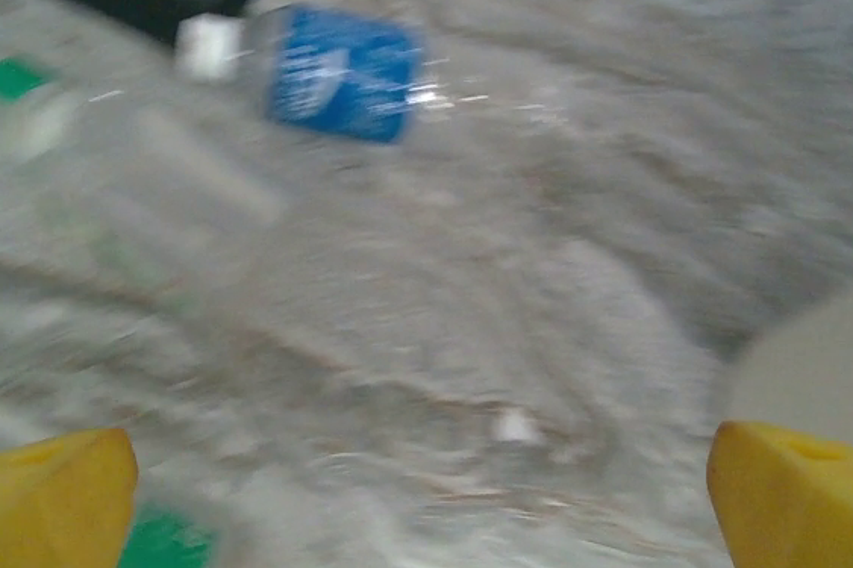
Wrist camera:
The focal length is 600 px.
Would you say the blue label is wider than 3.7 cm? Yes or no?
Yes.

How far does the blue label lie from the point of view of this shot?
29.0 cm.

